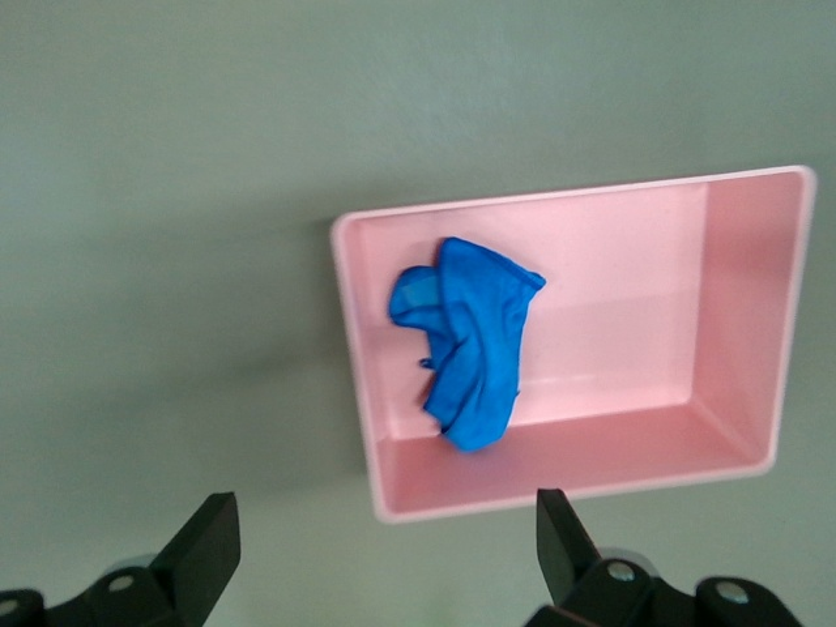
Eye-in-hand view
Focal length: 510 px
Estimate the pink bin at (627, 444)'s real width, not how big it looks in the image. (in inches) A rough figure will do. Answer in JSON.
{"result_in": 13}
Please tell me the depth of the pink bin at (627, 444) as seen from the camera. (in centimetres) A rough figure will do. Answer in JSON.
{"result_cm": 45}
